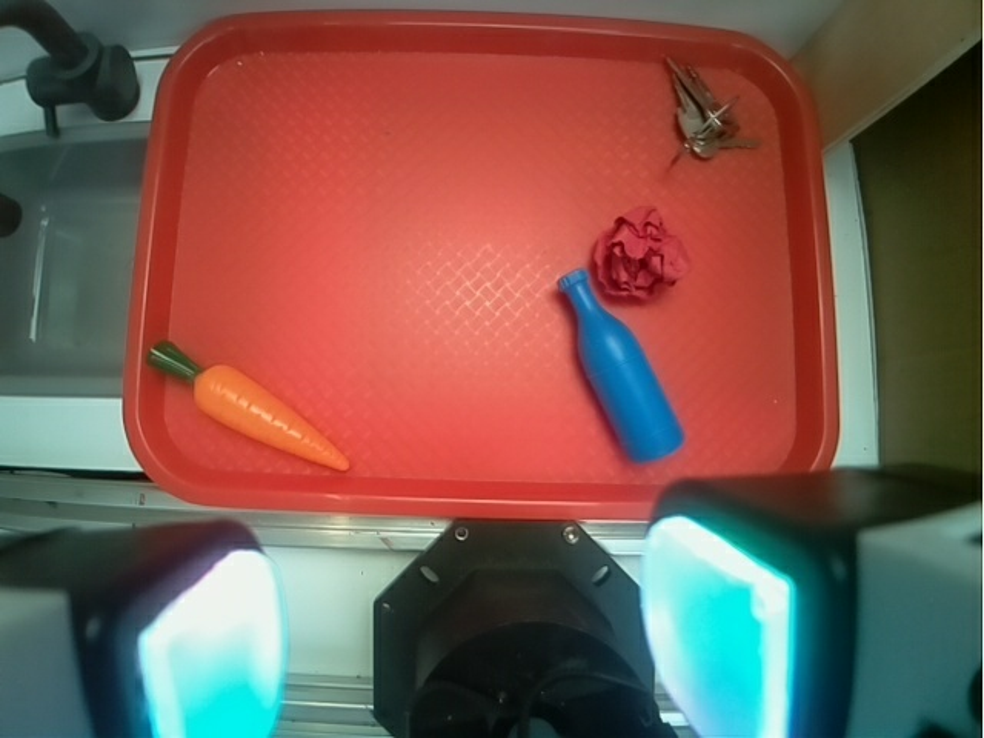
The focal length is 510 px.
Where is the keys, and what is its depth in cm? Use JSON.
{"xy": [703, 113], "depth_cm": 31.1}
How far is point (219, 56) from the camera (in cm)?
31.5
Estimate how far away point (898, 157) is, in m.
0.286
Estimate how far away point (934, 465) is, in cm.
26.6
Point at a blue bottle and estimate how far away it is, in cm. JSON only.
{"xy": [623, 371], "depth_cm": 27.9}
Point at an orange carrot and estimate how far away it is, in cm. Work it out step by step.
Position in the image: (254, 412)
Edges: (154, 347), (337, 469)
Size in the image = √((337 − 154)² + (469 − 347)²) = 220 px
Actual size ≈ 12.8 cm
Distance from the camera = focal length × actual size / size in the image = 510 × 12.8 / 220 = 29.7 cm
